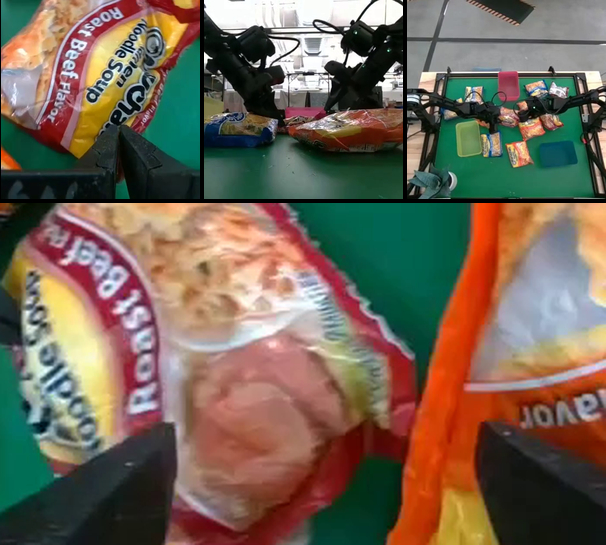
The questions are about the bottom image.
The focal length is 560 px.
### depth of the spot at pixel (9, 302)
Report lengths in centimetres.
Approximately 17.6 centimetres.

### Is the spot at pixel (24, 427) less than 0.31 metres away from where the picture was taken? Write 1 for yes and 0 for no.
1

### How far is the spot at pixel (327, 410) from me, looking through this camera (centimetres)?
Approximately 11.9 centimetres.

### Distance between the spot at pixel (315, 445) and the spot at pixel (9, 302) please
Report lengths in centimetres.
Approximately 11.7 centimetres.

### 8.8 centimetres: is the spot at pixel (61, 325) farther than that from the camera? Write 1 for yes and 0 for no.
1

